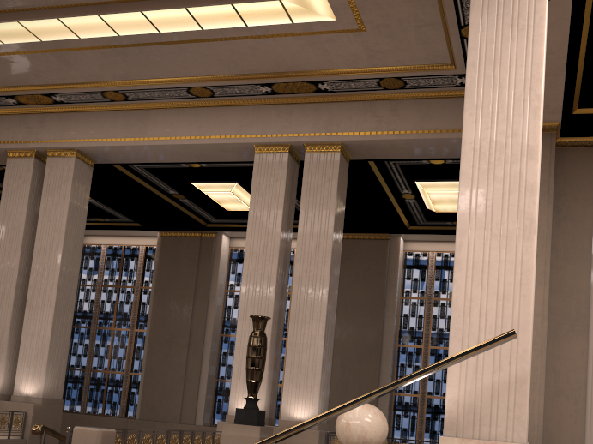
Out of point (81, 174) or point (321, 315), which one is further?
point (81, 174)

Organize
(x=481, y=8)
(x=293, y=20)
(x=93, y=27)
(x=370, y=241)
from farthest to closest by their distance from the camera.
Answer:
(x=370, y=241)
(x=93, y=27)
(x=293, y=20)
(x=481, y=8)

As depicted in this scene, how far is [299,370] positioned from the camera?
536 inches

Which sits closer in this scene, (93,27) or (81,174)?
(93,27)

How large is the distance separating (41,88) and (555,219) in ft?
33.8

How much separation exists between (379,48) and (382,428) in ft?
25.4

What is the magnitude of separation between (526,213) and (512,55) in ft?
4.98

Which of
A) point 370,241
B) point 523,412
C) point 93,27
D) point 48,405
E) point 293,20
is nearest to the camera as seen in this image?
point 523,412

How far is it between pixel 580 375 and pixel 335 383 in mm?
8917

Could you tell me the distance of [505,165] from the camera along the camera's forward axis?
693 cm

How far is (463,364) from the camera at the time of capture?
655 centimetres

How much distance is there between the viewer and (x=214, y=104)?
50.7 ft

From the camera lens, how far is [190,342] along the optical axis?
71.3 feet

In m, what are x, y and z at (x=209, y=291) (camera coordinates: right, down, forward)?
(-2.53, 2.02, 22.04)

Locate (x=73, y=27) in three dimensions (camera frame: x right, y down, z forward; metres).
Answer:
(-3.76, -3.25, 13.29)

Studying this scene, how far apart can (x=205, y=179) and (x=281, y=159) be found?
12.3 ft

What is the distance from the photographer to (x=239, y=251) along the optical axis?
2275 cm

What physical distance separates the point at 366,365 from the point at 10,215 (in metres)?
9.62

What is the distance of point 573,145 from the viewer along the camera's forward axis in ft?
43.5

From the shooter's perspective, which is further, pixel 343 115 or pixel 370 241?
pixel 370 241

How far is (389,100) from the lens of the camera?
14352 mm

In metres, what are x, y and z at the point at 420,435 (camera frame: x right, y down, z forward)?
(3.33, 5.68, 19.68)

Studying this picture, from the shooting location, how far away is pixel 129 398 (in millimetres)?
22516
